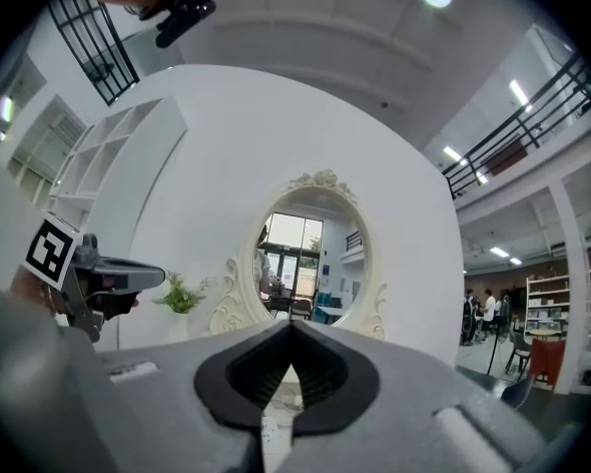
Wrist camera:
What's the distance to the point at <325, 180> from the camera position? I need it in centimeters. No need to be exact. 63
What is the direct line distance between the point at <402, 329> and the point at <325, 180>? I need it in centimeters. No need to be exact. 73
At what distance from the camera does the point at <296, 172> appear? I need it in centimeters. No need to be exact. 68
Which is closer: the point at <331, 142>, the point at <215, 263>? point at <215, 263>
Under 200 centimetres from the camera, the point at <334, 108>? Yes.
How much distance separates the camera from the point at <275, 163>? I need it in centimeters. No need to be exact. 69
